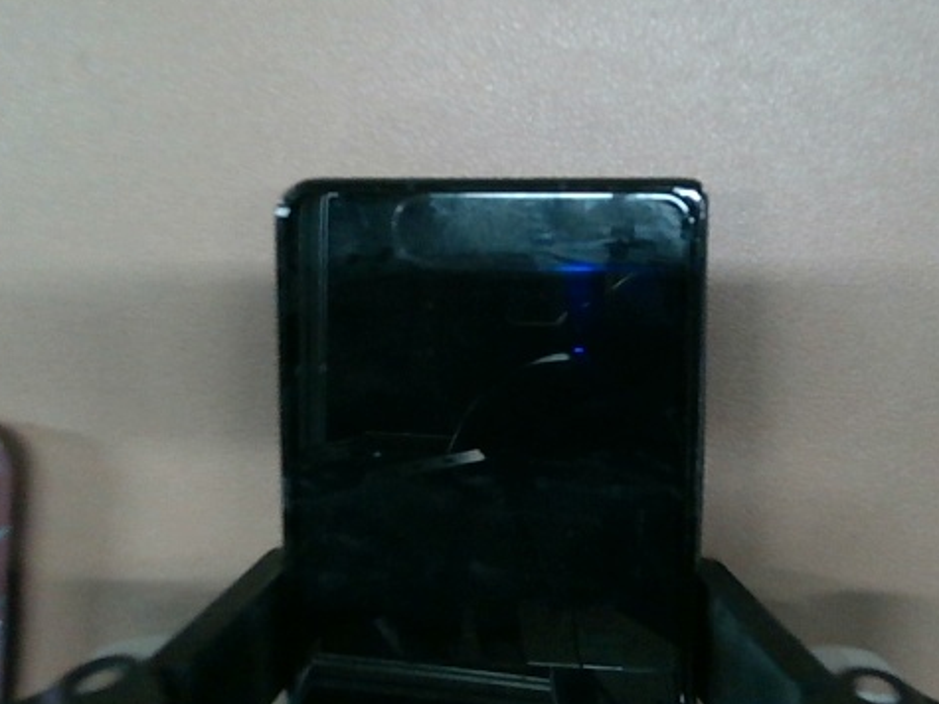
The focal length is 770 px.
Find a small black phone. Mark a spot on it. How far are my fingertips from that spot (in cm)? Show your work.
Where the fingertips would meet: pixel (497, 569), depth ~ 16.4 cm
Small black phone: pixel (493, 339), depth ~ 11.7 cm
Ahead = object depth - fingertip depth = 11.7 - 16.4 = -4.7 cm
Right of the fingertips ~ 0.2 cm
Down from the fingertips ~ -5.3 cm
Straight-line distance = sqrt(ahead**2 + right**2 + down**2) = sqrt((-4.7)**2 + 0.2**2 + (-5.3)**2) = 7.1 cm
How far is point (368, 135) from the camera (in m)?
0.131
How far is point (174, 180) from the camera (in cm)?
13.4
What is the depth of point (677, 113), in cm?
12.8
